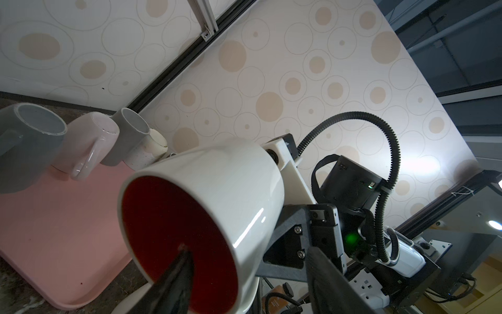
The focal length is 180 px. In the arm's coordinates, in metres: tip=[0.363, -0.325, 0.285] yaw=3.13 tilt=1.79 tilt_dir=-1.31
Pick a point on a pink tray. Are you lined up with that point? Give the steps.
Pink tray: at (63, 245)
Spot straight below the gripper: (247, 258)
Offset right in the image ≈ -0.102 m
Offset up in the image ≈ 0.157 m
Image right, in the arm's axes = (cos(yaw), sin(yaw)) = (cos(3.13), sin(3.13)) = (-1.000, 0.012)
Image up, in the arm's axes = (-sin(yaw), cos(yaw)) = (-0.012, -1.000)
Move = offset right * image right + offset up * image up = -0.102 * (-1.000, 0.012) + 0.157 * (-0.012, -1.000) = (0.100, -0.158) m
Goal = tip + move = (0.363, -0.325) + (0.100, -0.158) = (0.463, -0.483) m
Length of the move = sqrt(0.100^2 + (-0.158)^2) = 0.187 m
Lined up (within 0.02 m)? 0.187 >= 0.02, so no
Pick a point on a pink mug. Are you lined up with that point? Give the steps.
Pink mug: at (91, 136)
Spot straight below the gripper: (247, 258)
Offset right in the image ≈ -0.221 m
Offset up in the image ≈ 0.232 m
Image right, in the arm's axes = (cos(yaw), sin(yaw)) = (cos(3.13), sin(3.13)) = (-1.000, 0.012)
Image up, in the arm's axes = (-sin(yaw), cos(yaw)) = (-0.012, -1.000)
Move = offset right * image right + offset up * image up = -0.221 * (-1.000, 0.012) + 0.232 * (-0.012, -1.000) = (0.218, -0.235) m
Goal = tip + move = (0.363, -0.325) + (0.218, -0.235) = (0.581, -0.560) m
Length of the move = sqrt(0.218^2 + (-0.235)^2) = 0.321 m
Lined up (within 0.02 m)? 0.321 >= 0.02, so no
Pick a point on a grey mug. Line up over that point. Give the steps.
Grey mug: at (46, 127)
Spot straight below the gripper: (247, 258)
Offset right in the image ≈ -0.226 m
Offset up in the image ≈ 0.154 m
Image right, in the arm's axes = (cos(yaw), sin(yaw)) = (cos(3.13), sin(3.13)) = (-1.000, 0.012)
Image up, in the arm's axes = (-sin(yaw), cos(yaw)) = (-0.012, -1.000)
Move = offset right * image right + offset up * image up = -0.226 * (-1.000, 0.012) + 0.154 * (-0.012, -1.000) = (0.224, -0.157) m
Goal = tip + move = (0.363, -0.325) + (0.224, -0.157) = (0.587, -0.482) m
Length of the move = sqrt(0.224^2 + (-0.157)^2) = 0.274 m
Lined up already (within 0.02 m)? 0.274 >= 0.02, so no
